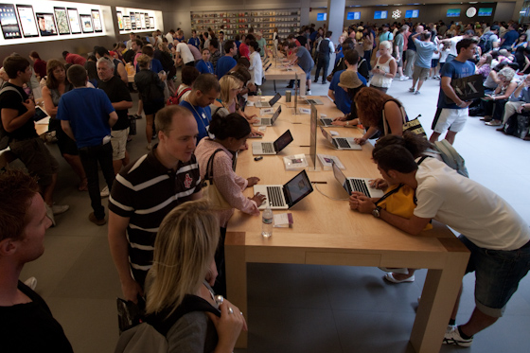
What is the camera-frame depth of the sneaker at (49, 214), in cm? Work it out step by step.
Edge pixels: (45, 202), (50, 226)
True size across the line of sight ≈ 27.2 cm
Apparent size = √((50 - 45)² + (226 - 202)²) = 25 px
Focal length ≈ 300 px
Distance = focal length · true size / apparent size = 300 · 27.2 / 25 = 326.4 cm
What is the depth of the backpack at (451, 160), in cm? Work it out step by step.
Edge pixels: (436, 141), (468, 177)
True size across the line of sight ≈ 36.3 cm
Apparent size = √((468 - 436)² + (177 - 141)²) = 48 px
Distance = focal length · true size / apparent size = 300 · 36.3 / 48 = 226.9 cm
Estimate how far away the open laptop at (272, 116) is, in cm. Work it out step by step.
Edge pixels: (262, 111), (281, 111)
True size across the line of sight ≈ 25.1 cm
Apparent size = 281 - 262 = 19 px
Distance = focal length · true size / apparent size = 300 · 25.1 / 19 = 396.3 cm
